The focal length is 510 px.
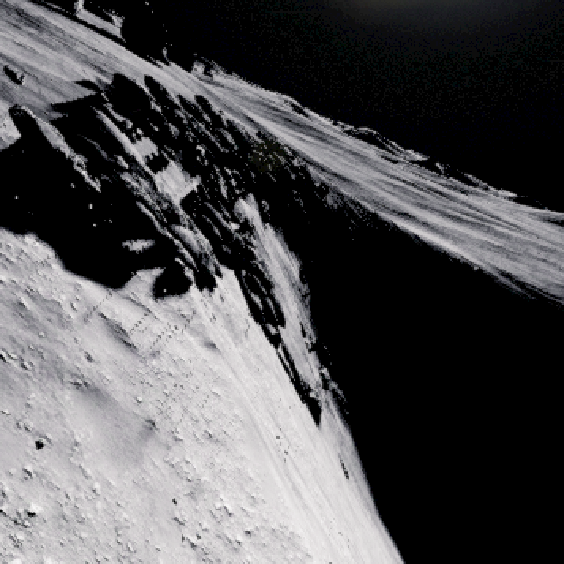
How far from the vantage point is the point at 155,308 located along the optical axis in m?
7.10

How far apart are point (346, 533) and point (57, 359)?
9.64 metres

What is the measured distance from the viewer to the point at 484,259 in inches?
2828

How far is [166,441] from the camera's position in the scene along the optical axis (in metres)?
5.05

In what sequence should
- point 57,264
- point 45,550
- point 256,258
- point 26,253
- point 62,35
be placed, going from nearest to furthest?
point 45,550 < point 26,253 < point 57,264 < point 256,258 < point 62,35

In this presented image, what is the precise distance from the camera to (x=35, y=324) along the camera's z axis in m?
4.65

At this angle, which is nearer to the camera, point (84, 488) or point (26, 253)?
point (84, 488)

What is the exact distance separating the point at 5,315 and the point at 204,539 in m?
2.66

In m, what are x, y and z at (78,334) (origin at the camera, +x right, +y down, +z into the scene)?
(-2.15, 0.53, 5.09)

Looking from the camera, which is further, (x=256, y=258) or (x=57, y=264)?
(x=256, y=258)

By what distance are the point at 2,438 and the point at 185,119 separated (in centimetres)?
1756

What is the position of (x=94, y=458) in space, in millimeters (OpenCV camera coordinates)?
(-1564, 1437, 4104)

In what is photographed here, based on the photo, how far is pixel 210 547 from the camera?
452 cm

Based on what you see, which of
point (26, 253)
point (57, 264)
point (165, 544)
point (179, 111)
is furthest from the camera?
point (179, 111)

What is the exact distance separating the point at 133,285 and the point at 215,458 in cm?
284

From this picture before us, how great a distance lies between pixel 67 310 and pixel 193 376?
1.89 m

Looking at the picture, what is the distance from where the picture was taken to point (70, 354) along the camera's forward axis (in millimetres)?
4763

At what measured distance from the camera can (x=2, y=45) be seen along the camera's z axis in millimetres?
13424

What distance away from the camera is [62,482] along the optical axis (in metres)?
3.69

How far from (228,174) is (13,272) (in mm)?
15930

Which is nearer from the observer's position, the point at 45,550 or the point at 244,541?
the point at 45,550

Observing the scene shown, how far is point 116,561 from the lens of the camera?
362 centimetres

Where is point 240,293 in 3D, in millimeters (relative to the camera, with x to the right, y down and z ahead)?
(-1252, 268, 14245)
